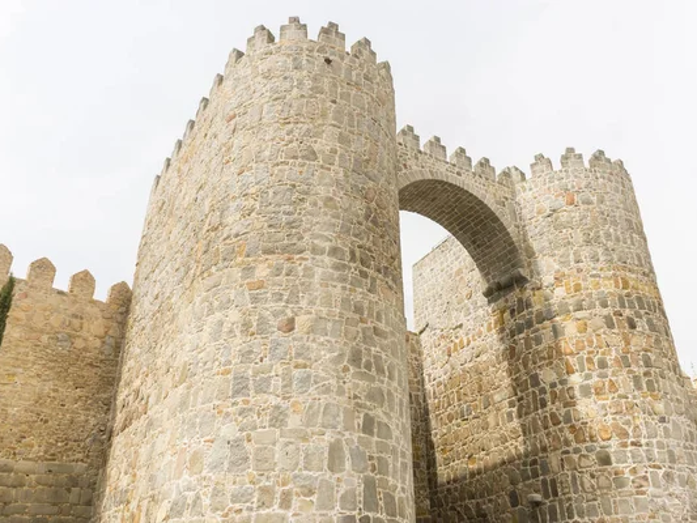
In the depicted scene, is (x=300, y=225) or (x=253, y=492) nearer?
(x=253, y=492)

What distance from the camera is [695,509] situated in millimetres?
10023

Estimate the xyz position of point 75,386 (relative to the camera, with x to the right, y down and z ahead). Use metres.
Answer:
(-5.63, 2.58, 12.73)

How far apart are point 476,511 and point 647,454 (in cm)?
411

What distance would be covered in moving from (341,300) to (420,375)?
28.8 ft

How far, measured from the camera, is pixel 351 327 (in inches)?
316

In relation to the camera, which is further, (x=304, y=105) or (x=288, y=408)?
(x=304, y=105)

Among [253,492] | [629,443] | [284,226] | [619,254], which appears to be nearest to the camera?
[253,492]

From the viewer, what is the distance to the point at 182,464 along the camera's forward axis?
733 cm

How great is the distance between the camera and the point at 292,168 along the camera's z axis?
907 cm

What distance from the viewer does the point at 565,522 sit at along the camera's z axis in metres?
10.8

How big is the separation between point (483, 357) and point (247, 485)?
849 centimetres

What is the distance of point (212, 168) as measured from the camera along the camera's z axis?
10.3 meters

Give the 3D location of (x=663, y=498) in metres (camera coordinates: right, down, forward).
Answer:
(5.26, 3.96, 10.01)

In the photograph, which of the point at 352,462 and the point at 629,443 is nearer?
the point at 352,462

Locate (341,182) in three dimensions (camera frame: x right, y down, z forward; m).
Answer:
(-0.10, -1.18, 9.11)

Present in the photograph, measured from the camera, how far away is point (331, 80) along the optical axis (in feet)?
32.9

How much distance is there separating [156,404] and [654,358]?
892 centimetres

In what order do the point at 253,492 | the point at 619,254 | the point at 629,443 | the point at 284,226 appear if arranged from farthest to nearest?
the point at 619,254 → the point at 629,443 → the point at 284,226 → the point at 253,492

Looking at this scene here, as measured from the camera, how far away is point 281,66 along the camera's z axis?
10.1m

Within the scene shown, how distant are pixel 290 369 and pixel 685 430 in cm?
770

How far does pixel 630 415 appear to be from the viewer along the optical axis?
35.3 ft

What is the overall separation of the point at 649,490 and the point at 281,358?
22.7ft
